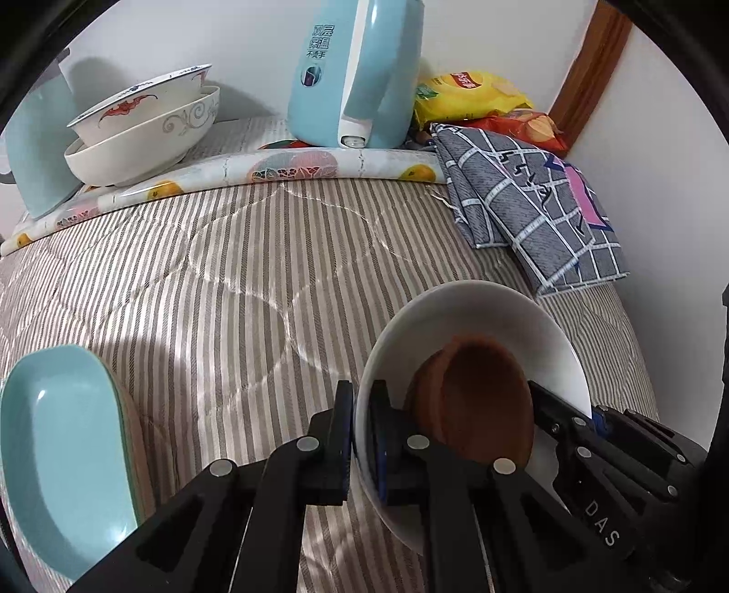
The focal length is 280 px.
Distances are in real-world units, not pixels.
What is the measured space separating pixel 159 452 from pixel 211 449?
0.035 m

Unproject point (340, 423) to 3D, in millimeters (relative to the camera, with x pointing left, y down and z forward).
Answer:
(6, 34, 86)

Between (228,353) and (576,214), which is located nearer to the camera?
(228,353)

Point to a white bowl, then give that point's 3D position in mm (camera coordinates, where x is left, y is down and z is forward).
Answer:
(483, 315), at (-61, -1, 130)

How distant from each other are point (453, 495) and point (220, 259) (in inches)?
7.69

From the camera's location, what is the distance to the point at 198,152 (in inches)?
9.60

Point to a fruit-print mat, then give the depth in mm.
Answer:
(274, 167), 211 mm

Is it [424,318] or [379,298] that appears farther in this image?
[379,298]

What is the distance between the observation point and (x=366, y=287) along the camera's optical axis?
0.191 meters

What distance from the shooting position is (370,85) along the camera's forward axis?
16.0cm

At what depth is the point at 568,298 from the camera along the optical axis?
0.762ft

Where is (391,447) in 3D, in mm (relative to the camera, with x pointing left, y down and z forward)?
(-9, 38, 76)

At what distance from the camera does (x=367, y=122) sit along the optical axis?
22.3cm

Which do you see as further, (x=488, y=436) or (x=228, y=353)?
(x=228, y=353)

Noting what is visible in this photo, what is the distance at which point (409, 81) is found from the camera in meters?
0.211

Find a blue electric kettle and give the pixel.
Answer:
[351,73]

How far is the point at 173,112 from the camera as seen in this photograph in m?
0.150

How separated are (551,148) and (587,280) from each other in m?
0.167

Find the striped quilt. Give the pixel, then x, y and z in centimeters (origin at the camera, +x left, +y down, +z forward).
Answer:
(205, 283), at (10.6, -2.3, 17.0)

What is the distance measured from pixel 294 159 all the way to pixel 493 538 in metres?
0.271

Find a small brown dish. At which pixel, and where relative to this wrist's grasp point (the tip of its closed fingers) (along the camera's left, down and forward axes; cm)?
(483,402), offset (-6.0, 0.6, -0.8)

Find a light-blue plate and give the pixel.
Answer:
(59, 452)

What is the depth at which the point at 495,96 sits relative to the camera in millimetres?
249
